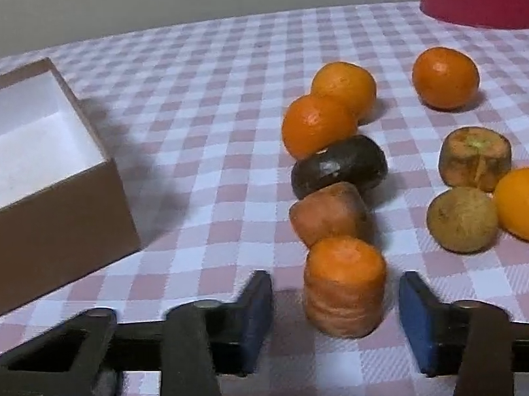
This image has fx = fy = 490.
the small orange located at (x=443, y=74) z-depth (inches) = 11.1
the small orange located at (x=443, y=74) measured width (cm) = 4.2
